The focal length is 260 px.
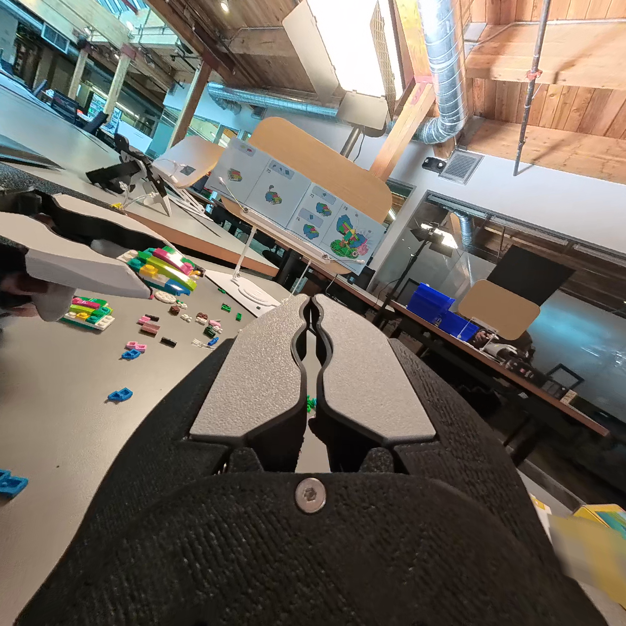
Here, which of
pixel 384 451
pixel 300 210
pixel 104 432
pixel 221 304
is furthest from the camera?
pixel 300 210

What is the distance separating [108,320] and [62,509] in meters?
0.182

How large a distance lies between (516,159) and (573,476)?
11.849 feet

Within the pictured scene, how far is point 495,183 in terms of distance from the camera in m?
3.437

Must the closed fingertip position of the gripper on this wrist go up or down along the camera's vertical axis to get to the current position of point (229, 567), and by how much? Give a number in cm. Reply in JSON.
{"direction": "down", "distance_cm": 4.8}

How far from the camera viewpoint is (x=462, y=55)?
2120 millimetres

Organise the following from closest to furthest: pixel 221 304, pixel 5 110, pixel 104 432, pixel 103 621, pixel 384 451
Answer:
pixel 103 621 < pixel 384 451 < pixel 104 432 < pixel 221 304 < pixel 5 110

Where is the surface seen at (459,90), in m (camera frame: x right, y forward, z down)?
(1.312, 2.357, -1.997)

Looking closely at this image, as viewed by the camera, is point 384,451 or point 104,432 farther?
point 104,432

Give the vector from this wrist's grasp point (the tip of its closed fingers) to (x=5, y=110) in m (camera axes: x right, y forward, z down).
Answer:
(-0.945, 0.664, -0.616)

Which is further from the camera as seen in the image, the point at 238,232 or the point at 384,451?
the point at 238,232

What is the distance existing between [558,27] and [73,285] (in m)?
3.763

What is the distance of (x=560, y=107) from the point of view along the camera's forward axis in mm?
2831

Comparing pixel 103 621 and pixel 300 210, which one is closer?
pixel 103 621

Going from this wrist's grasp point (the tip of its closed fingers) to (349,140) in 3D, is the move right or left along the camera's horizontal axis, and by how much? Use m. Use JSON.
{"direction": "right", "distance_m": 0.114}

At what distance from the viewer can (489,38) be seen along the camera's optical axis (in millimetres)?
2454

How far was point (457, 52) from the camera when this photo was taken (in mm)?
2057

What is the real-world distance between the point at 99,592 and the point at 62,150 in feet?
3.415

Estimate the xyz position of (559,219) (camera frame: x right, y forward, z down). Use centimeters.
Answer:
(288.4, 307.1, -108.8)

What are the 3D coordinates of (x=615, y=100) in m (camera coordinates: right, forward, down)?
(2.871, 2.490, -2.011)

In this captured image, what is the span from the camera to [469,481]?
5.6 cm

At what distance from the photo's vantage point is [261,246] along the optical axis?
3.659 metres

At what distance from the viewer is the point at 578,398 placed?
9.353 feet

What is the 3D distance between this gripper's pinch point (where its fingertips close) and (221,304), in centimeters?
38.2

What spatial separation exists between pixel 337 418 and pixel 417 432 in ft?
0.066

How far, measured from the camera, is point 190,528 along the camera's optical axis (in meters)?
0.046

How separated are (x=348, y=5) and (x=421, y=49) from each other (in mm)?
2768
